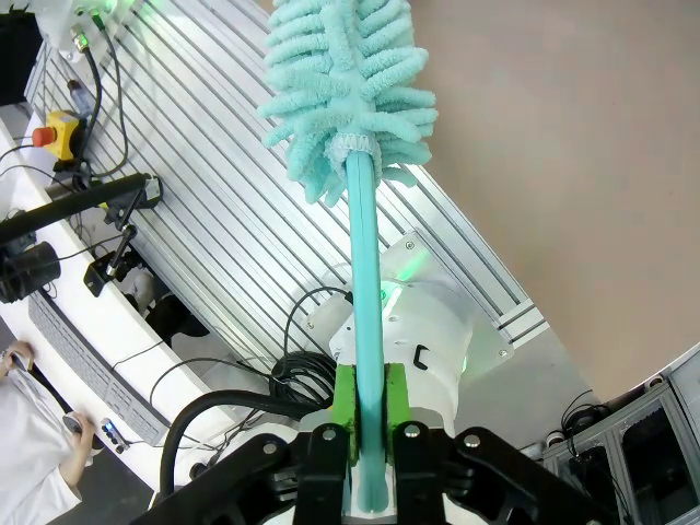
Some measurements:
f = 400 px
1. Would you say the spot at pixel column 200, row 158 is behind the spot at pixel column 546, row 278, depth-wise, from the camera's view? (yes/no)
yes
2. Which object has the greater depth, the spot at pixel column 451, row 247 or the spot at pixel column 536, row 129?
spot at pixel column 451, row 247
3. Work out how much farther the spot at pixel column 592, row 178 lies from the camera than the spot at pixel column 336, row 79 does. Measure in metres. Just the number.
0.174
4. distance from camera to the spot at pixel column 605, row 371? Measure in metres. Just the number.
0.380
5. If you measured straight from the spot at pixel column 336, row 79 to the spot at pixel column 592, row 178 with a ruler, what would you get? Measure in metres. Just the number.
0.291
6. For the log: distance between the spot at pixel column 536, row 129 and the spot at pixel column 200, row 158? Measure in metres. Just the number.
0.456
